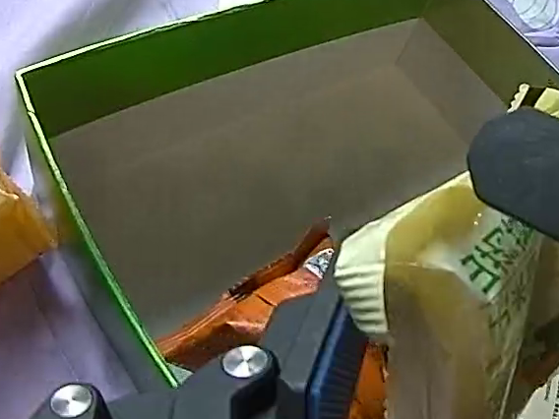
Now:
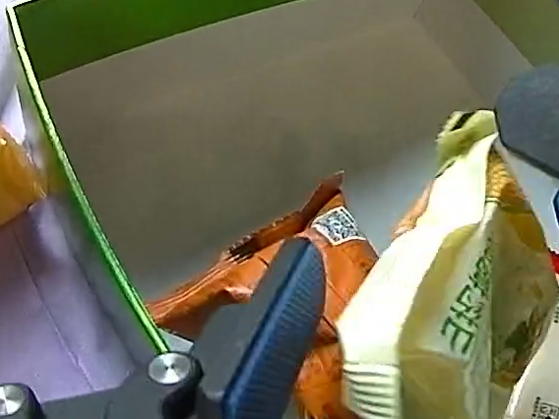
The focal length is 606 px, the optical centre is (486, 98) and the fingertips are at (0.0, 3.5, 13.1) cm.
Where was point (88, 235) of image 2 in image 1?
[98, 280]
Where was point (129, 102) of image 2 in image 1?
[131, 156]
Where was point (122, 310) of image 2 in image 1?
[132, 347]
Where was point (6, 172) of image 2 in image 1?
[19, 224]
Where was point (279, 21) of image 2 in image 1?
[269, 74]
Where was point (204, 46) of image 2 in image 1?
[198, 101]
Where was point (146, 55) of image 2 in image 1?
[145, 112]
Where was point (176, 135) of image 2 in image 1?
[176, 185]
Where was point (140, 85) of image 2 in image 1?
[140, 139]
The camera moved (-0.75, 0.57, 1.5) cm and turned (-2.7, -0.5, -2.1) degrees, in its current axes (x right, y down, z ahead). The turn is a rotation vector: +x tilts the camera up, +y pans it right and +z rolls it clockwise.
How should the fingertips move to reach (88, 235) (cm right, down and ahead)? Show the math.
Same point in image 1: (98, 280)
Lens distortion: too large to triangulate
Depth ≈ 11.2 cm
Right of the camera ≈ -8.9 cm
Down from the camera ≈ 3.1 cm
From the fingertips = (right, down, depth) - fingertips = (-8.9, 3.1, 11.2) - (0.0, 3.5, 13.1) = (-8.9, -0.4, -1.9) cm
If I closed now, would that point be between the fingertips? no
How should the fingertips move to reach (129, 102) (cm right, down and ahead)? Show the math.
Same point in image 1: (131, 156)
Lens distortion: too large to triangulate
Depth ≈ 18.9 cm
Right of the camera ≈ -12.7 cm
Down from the camera ≈ 0.2 cm
From the fingertips = (right, down, depth) - fingertips = (-12.7, 0.2, 18.9) - (0.0, 3.5, 13.1) = (-12.7, -3.3, 5.8) cm
If I closed now, would that point be between the fingertips? no
